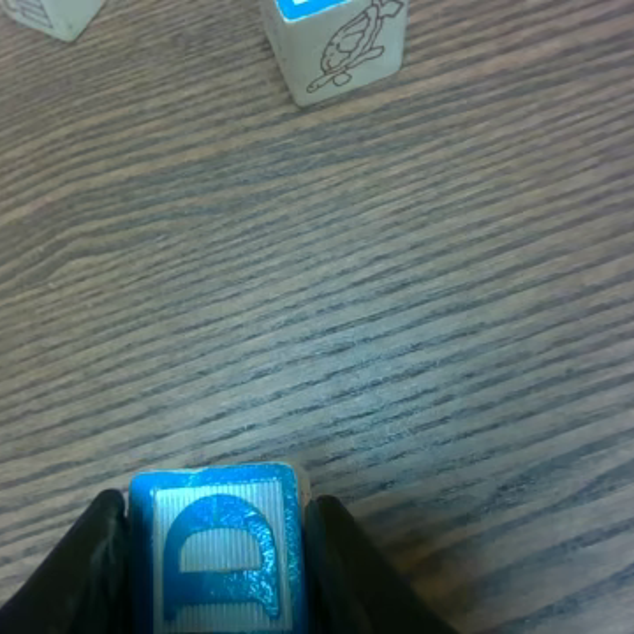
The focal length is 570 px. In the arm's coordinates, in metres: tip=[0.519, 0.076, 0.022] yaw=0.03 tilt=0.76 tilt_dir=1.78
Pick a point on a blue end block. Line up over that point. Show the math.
Blue end block: pixel (212, 516)
Where the gripper would land: (234, 523)
Offset right in the image ≈ -0.001 m
Offset up in the image ≈ 0.001 m
Image right, in the arm's axes = (cos(yaw), sin(yaw)) = (cos(0.03), sin(0.03)) = (1.000, 0.030)
Image up, in the arm's axes = (-sin(yaw), cos(yaw)) = (-0.030, 1.000)
Move = offset right × image right + offset up × image up = -0.001 × (1.000, 0.030) + 0.001 × (-0.030, 1.000) = (-0.001, 0.001) m
Target = tip + move = (0.519, 0.076) + (-0.001, 0.001) = (0.518, 0.077) m
Length of the move = √((-0.001)² + 0.001²) = 0.001 m
Lined up to begin with (within 0.02 m)? 0.001 < 0.02, so yes
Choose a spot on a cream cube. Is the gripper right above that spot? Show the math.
Cream cube: pixel (337, 37)
Where the gripper would land: (234, 523)
Offset right in the image ≈ 0.022 m
Offset up in the image ≈ 0.109 m
Image right, in the arm's axes = (cos(yaw), sin(yaw)) = (cos(0.03), sin(0.03)) = (1.000, 0.030)
Image up, in the arm's axes = (-sin(yaw), cos(yaw)) = (-0.030, 1.000)
Move = offset right × image right + offset up × image up = 0.022 × (1.000, 0.030) + 0.109 × (-0.030, 1.000) = (0.019, 0.110) m
Target = tip + move = (0.519, 0.076) + (0.019, 0.110) = (0.538, 0.186) m
Length of the move = √(0.019² + 0.110²) = 0.112 m
Lined up (within 0.02 m)? 0.112 ≥ 0.02, so no
